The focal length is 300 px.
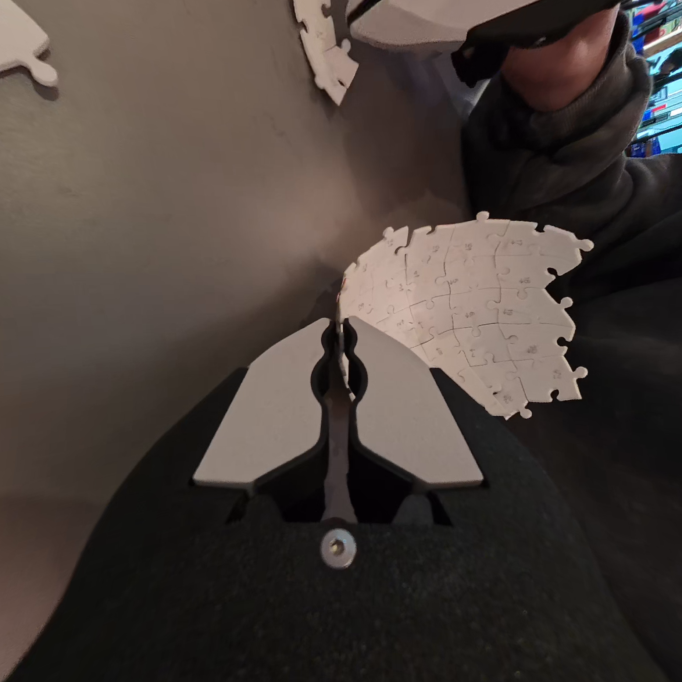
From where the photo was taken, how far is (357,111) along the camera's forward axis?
0.603 feet

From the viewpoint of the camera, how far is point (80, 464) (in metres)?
0.091

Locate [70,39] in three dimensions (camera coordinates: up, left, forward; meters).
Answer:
(0.092, 0.082, 0.091)

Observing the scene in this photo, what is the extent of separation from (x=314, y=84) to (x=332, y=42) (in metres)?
0.032

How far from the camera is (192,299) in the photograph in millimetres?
115

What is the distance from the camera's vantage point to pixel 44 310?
86mm

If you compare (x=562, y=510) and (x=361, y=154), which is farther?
(x=361, y=154)

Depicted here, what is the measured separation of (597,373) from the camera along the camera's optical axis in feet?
0.854

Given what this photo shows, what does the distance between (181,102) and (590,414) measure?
0.349 meters

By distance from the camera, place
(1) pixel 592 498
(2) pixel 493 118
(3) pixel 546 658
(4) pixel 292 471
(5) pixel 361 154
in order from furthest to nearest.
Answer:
(2) pixel 493 118, (1) pixel 592 498, (5) pixel 361 154, (4) pixel 292 471, (3) pixel 546 658

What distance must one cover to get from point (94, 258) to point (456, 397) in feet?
0.390

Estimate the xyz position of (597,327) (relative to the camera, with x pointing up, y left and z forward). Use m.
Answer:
(0.013, -0.244, 0.281)

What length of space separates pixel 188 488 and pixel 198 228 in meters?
0.096

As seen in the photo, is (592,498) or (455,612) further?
(592,498)

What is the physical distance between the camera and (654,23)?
2.922m

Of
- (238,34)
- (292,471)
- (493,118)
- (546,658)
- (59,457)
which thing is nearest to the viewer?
(546,658)

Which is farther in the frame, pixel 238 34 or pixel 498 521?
pixel 238 34

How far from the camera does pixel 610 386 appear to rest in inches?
9.97

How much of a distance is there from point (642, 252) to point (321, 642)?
40.4 cm

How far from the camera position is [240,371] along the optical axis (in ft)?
0.309

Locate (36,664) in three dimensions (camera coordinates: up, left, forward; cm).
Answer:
(-4.5, 4.2, 4.1)

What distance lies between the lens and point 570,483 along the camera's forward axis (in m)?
0.248

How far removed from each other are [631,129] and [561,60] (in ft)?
0.313
